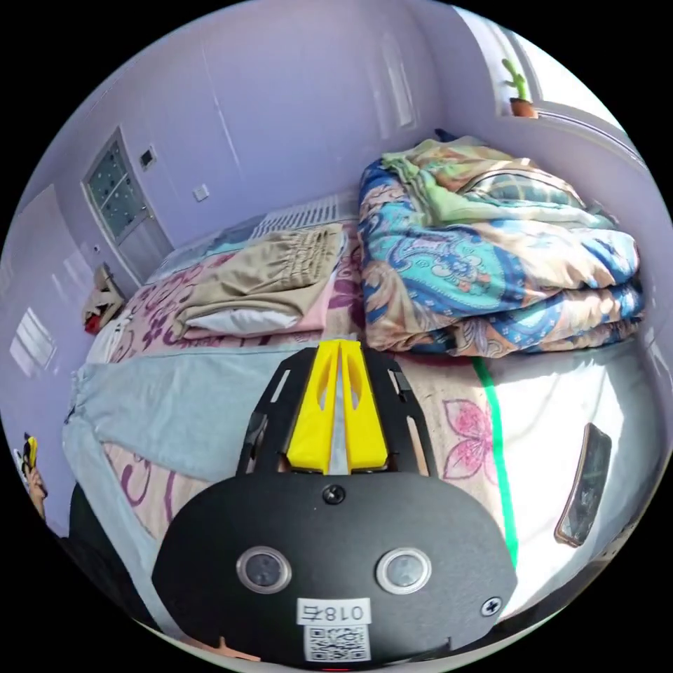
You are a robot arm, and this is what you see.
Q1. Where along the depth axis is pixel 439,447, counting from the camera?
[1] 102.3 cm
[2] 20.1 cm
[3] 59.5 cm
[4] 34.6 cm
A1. 2

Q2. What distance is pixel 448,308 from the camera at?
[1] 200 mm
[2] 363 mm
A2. 1

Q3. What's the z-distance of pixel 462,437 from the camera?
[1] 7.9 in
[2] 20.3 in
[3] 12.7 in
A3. 1

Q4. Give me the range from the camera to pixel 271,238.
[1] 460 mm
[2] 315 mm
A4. 1

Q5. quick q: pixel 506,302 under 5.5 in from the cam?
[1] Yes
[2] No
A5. 2

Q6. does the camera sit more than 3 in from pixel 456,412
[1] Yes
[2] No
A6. 1

